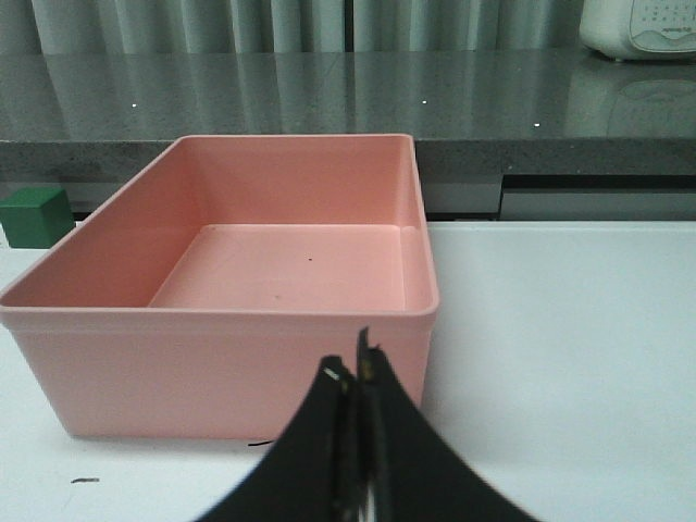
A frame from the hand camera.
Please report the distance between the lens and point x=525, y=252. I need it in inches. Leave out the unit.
21.0

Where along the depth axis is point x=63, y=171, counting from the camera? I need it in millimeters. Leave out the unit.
597

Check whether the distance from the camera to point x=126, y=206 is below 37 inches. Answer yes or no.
Yes.

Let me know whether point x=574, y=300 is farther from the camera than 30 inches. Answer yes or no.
No.

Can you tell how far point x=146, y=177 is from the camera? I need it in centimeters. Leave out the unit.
46.7

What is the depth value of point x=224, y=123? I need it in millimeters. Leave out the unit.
635

